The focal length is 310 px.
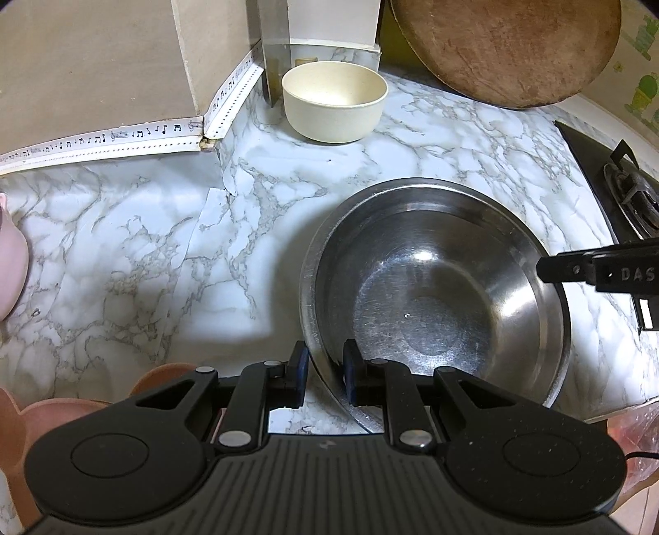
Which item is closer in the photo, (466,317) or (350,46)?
(466,317)

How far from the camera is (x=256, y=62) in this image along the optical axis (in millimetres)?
299

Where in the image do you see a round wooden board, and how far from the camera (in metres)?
(506, 45), 0.294 metres

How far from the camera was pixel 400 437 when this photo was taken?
59mm

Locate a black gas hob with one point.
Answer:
[618,181]

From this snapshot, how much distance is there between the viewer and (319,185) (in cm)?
28.3

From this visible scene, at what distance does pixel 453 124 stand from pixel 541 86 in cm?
20.6

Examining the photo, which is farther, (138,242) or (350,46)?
(350,46)

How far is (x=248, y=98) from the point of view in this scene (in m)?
0.282

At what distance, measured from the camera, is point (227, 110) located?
248 mm

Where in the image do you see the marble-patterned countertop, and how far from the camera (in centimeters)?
[136, 246], 24.3 centimeters

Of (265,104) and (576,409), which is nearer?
(576,409)

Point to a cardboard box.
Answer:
(95, 61)

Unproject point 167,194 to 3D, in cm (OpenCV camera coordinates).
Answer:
(-15.6, -7.8, 27.0)

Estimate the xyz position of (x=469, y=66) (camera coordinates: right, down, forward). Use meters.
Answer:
(0.212, -0.306, 0.344)

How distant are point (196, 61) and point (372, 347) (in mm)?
247

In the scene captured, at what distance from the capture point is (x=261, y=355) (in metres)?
0.207

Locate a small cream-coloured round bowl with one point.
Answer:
[335, 101]

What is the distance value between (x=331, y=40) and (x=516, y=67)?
281 millimetres

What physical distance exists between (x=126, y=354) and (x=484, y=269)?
281 mm

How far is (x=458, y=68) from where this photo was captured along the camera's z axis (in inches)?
13.84

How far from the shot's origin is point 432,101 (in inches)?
14.97
